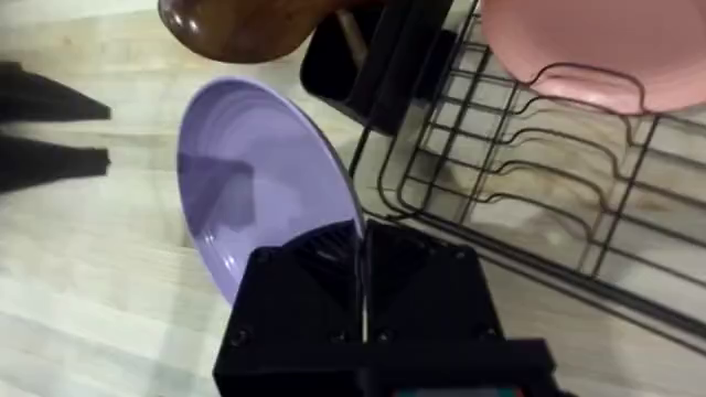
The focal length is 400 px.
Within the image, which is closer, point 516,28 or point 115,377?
point 516,28

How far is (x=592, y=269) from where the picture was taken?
329 millimetres

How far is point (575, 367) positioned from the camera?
325 mm

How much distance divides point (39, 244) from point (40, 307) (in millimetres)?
91

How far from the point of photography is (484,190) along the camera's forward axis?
369 millimetres

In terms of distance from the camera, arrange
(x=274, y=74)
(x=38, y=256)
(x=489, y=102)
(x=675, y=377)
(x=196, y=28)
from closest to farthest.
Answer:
1. (x=196, y=28)
2. (x=675, y=377)
3. (x=489, y=102)
4. (x=274, y=74)
5. (x=38, y=256)

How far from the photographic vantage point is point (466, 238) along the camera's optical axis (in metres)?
0.368

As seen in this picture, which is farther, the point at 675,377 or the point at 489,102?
the point at 489,102

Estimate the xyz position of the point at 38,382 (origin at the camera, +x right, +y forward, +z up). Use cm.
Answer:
(-44.4, 56.0, -26.3)

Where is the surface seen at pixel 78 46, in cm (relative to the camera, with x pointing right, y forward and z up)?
(-43.4, 62.7, 22.8)

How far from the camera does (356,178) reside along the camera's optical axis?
41.9 centimetres

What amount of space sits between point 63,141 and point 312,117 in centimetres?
42.5

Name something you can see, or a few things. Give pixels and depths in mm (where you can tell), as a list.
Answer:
- black utensil cup (350, 66)
- pink plate (575, 44): 310 mm
- brown wooden spoon (243, 27): 225 mm

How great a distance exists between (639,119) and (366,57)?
23.3 centimetres

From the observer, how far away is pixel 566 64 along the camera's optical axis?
312 mm

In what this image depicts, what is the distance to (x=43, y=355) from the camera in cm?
56.3

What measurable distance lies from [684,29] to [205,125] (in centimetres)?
31.0

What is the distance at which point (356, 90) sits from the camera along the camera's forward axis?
290 millimetres
